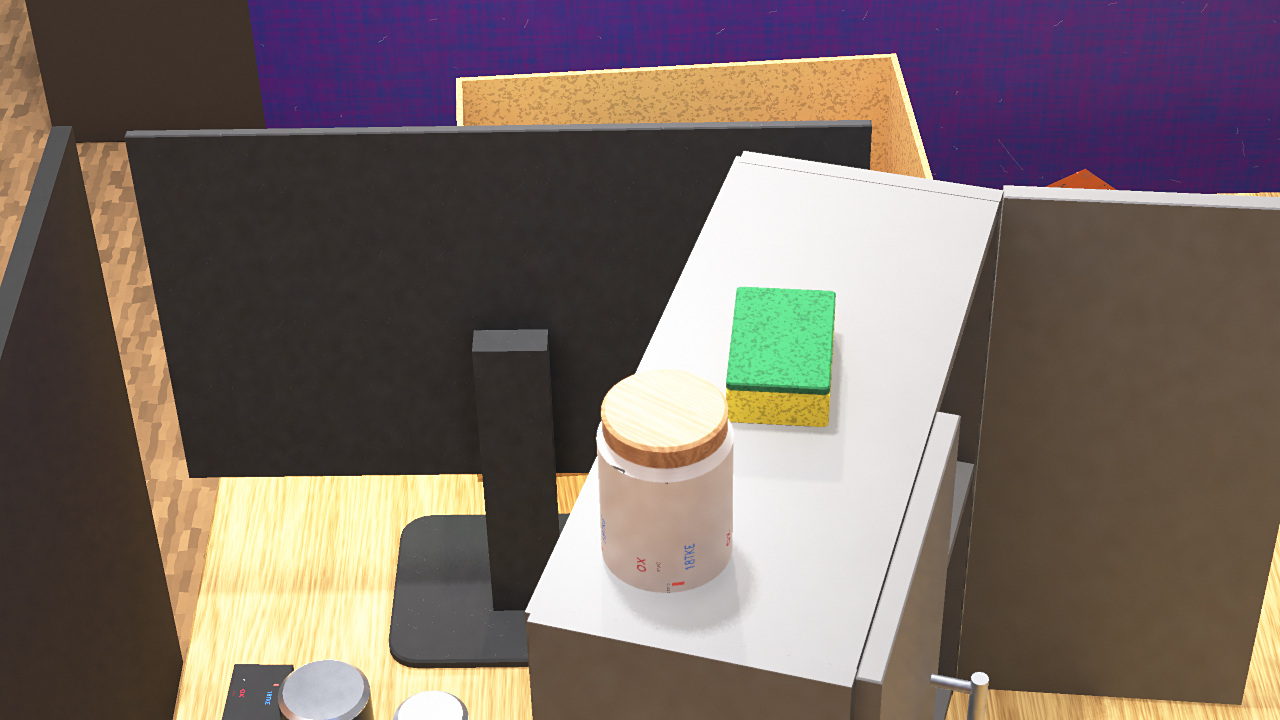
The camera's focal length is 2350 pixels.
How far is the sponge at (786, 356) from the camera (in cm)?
136.9
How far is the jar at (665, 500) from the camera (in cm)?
125.4
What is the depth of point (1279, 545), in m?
1.949
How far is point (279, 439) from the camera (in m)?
1.812
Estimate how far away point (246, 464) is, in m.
1.829
